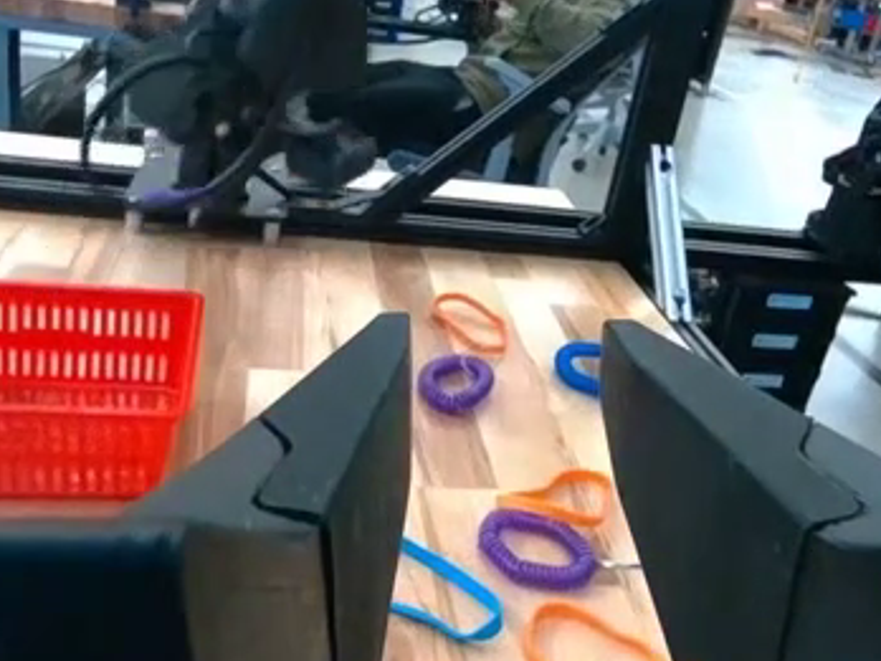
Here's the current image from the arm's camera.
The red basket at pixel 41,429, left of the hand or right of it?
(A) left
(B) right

A

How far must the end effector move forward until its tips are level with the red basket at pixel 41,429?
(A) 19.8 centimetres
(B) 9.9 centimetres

A

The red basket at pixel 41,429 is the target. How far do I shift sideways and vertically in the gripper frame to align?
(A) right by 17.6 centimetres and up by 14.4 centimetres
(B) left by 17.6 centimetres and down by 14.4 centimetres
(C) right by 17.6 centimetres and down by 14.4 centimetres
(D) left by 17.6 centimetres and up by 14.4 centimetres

B

